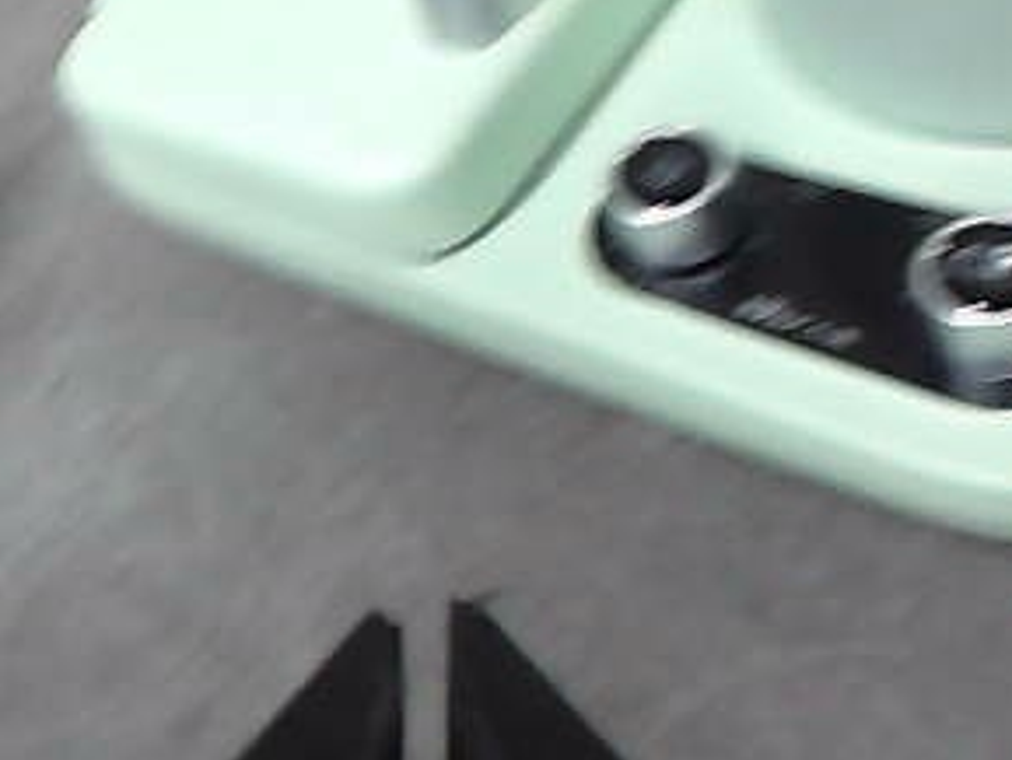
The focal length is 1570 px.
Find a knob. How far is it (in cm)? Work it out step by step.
Location: (674, 194)
Edges: (675, 134), (675, 271)
Apparent size = 271 − 134 = 137 px
True size ≈ 3.6 cm
Depth = focal length × true size ÷ apparent size = 1570 × 3.6 ÷ 137 = 41.3 cm
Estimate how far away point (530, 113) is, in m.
0.434
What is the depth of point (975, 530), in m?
0.360
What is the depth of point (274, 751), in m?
0.098
